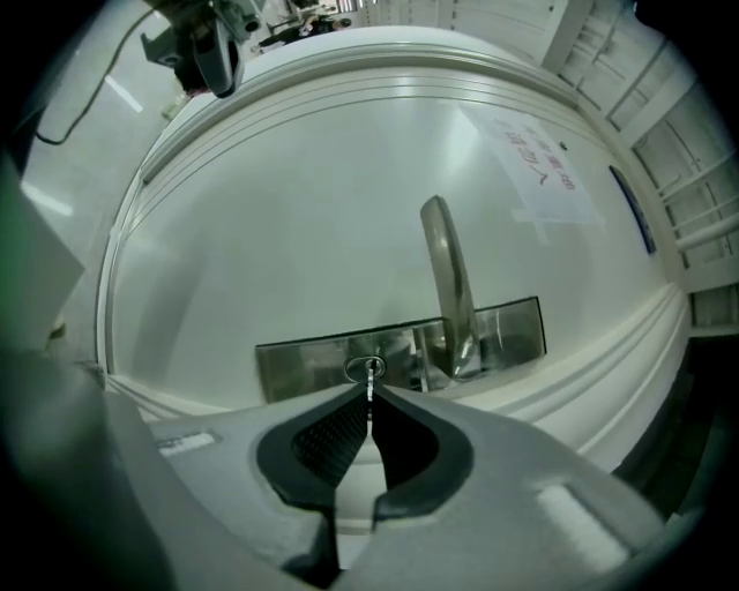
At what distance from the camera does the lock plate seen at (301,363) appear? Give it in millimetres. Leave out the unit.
171
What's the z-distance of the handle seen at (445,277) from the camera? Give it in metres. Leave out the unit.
0.114
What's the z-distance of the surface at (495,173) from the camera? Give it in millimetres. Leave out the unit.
191
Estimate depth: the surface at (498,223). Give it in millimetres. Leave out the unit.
180
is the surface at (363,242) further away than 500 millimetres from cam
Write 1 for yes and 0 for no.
0
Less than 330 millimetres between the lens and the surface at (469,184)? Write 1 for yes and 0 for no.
1
